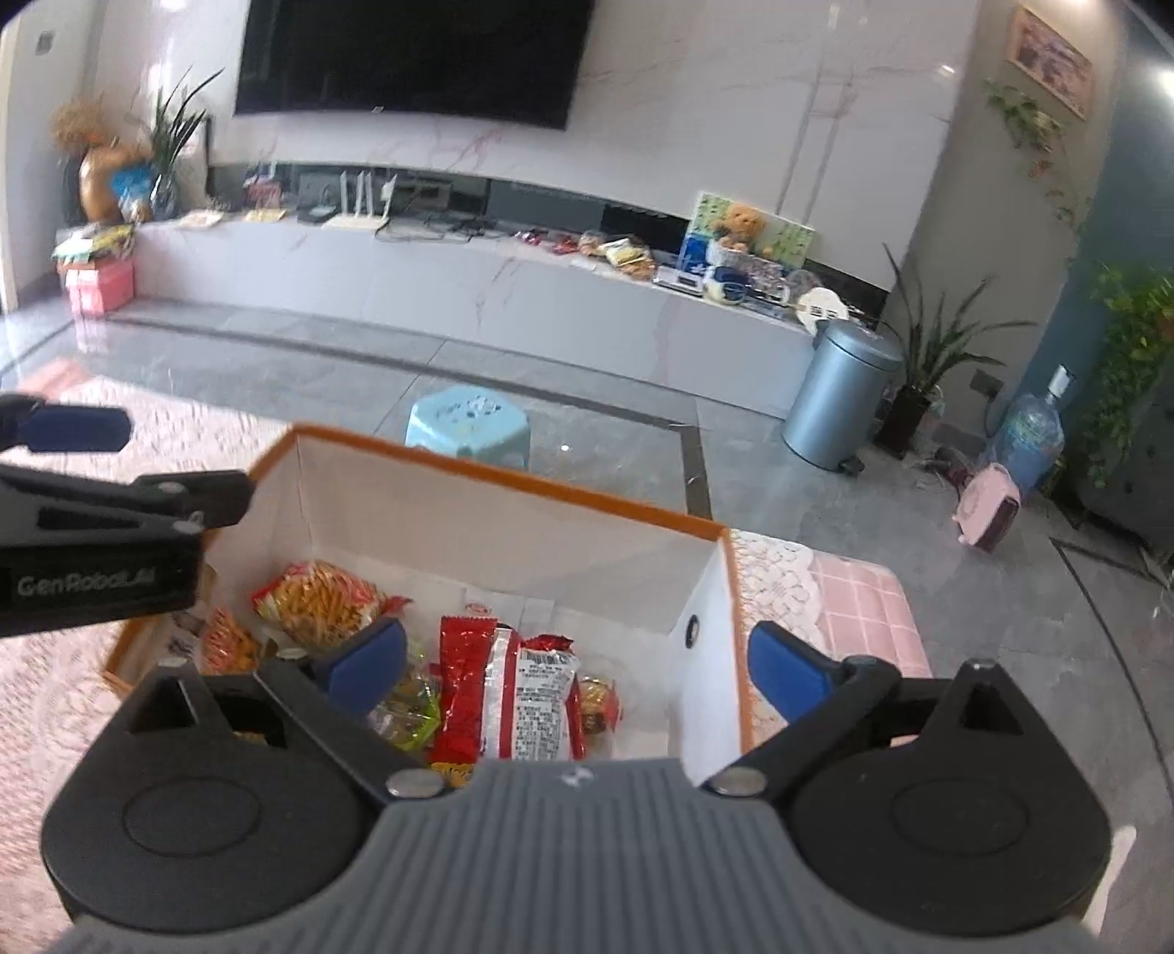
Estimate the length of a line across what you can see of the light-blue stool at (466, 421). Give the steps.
True size ≈ 24.1 cm
Endpoints: (411, 411), (531, 434)
Apparent size = √((531 - 411)² + (434 - 411)²) = 122 px
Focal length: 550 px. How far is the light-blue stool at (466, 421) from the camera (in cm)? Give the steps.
Distance from the camera = focal length · true size / apparent size = 550 · 24.1 / 122 = 108.6 cm
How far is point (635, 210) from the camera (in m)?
1.617
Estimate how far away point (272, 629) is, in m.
0.287
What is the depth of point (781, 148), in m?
1.384
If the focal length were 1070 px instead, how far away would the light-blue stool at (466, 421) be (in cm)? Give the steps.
Distance from the camera = focal length · true size / apparent size = 1070 · 24.1 / 122 = 211.4 cm
